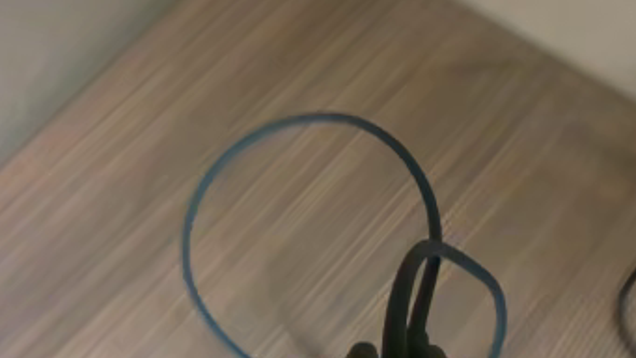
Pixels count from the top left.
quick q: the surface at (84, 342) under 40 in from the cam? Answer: Yes.
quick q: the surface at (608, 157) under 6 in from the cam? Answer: No.
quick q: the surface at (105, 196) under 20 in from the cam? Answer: Yes.
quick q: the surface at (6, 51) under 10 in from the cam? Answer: No.
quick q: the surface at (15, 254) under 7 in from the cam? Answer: No.
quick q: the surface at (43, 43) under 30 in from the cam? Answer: Yes.
